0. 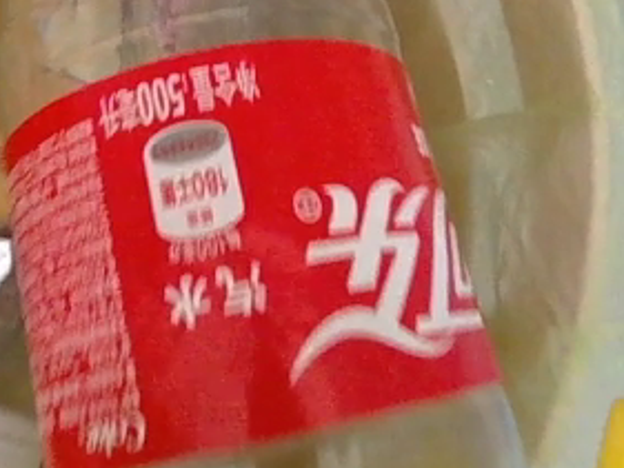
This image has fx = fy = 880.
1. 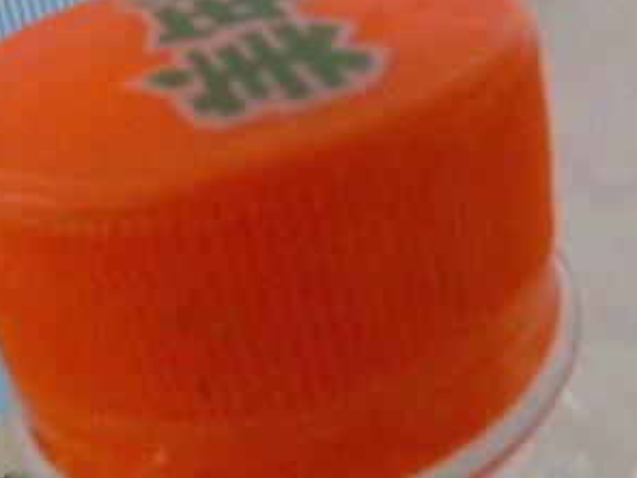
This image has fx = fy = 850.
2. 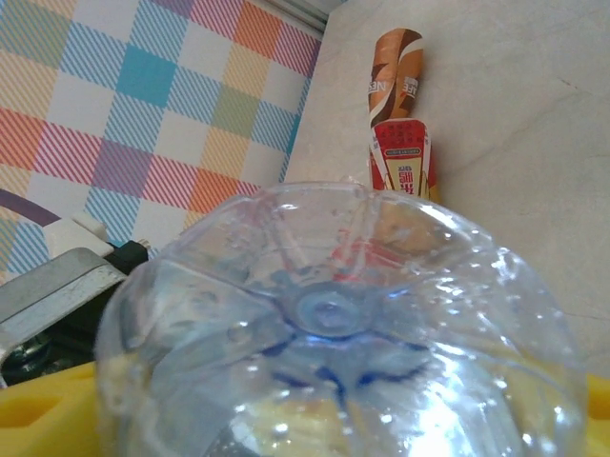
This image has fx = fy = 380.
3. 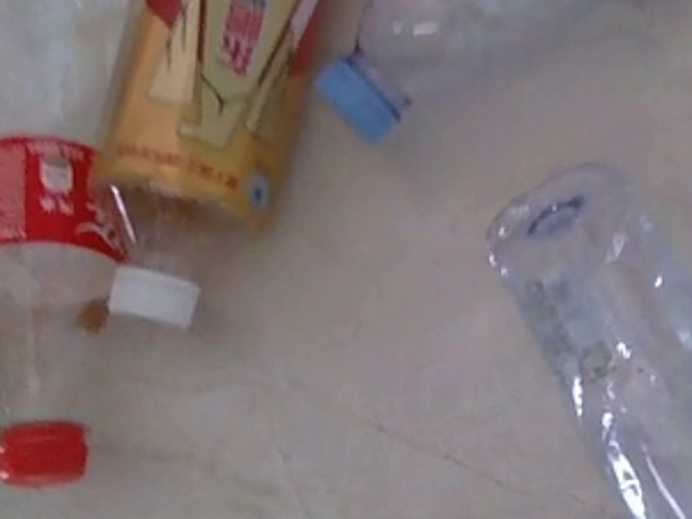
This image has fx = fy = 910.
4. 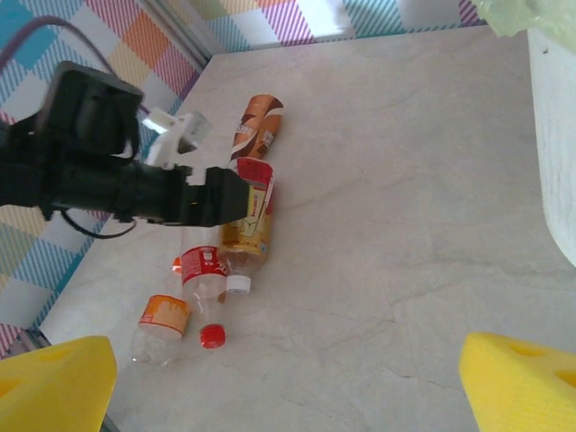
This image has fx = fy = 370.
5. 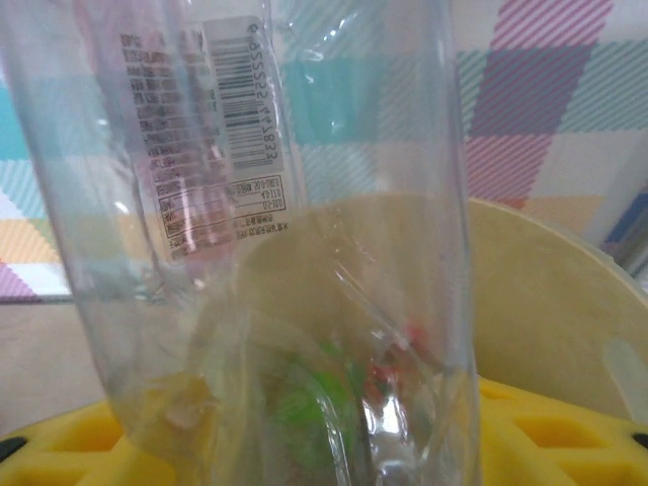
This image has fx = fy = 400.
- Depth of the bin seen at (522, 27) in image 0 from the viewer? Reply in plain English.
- 16.3 centimeters from the camera.
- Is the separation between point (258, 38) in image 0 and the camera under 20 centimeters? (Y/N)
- Y
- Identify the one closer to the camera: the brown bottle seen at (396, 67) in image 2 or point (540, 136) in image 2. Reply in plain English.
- Going with point (540, 136) in image 2.
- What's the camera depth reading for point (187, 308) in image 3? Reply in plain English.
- Estimated at 35.0 centimeters.
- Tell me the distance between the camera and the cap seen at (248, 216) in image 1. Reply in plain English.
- Depth: 4.8 centimeters.
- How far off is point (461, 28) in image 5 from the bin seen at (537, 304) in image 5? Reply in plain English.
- About 22.5 centimeters, straight-line.
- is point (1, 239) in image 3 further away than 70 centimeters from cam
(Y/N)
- N
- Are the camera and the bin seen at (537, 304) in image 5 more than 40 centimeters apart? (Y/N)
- N
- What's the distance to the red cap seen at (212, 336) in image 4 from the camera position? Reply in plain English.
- The red cap seen at (212, 336) in image 4 sits about 43.1 centimeters away.
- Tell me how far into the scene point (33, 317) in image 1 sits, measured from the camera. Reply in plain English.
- The camera is 5.3 centimeters from point (33, 317) in image 1.
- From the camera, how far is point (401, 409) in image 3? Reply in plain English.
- The camera is 33.2 centimeters from point (401, 409) in image 3.
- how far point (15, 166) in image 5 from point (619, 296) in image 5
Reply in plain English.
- It comes to 55.9 centimeters.
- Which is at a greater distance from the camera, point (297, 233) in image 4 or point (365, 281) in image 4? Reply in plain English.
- Point (297, 233) in image 4, by depth.
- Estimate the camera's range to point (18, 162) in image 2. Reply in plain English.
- About 60.2 centimeters from the camera.
